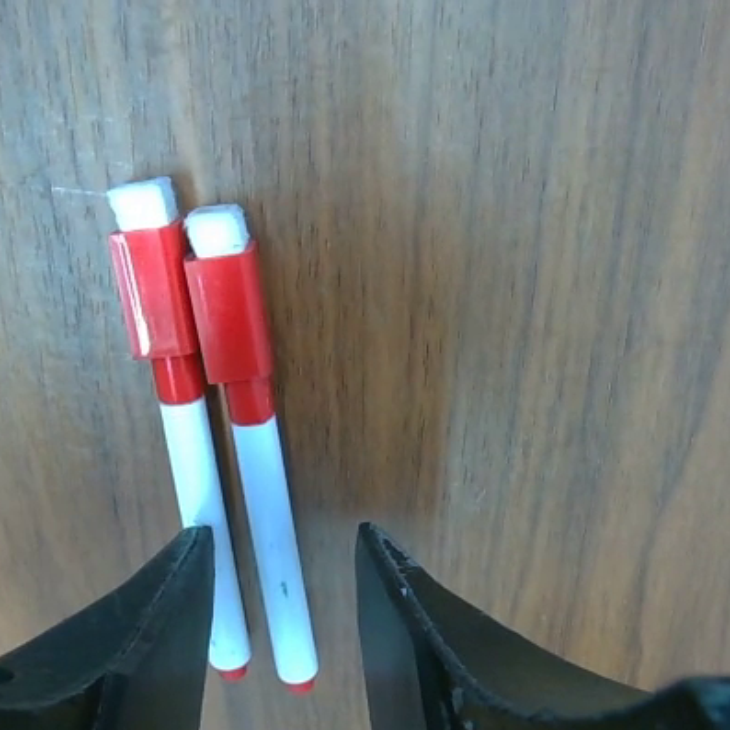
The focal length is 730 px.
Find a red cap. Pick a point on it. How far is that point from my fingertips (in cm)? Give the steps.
Where the fingertips would meet: at (281, 540), depth ≈ 14.9 cm
Red cap: at (146, 256), depth ≈ 12.6 cm
Forward = object depth - fingertip depth = 12.6 - 14.9 = -2.3 cm
Right of the fingertips ≈ -2.3 cm
Down from the fingertips ≈ -5.2 cm
Distance = sqrt(forward^2 + right^2 + down^2) = sqrt((-2.3)^2 + (-2.3)^2 + (-5.2)^2) = 6.1 cm
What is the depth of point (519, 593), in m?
0.168
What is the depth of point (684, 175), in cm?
12.9
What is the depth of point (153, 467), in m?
0.157
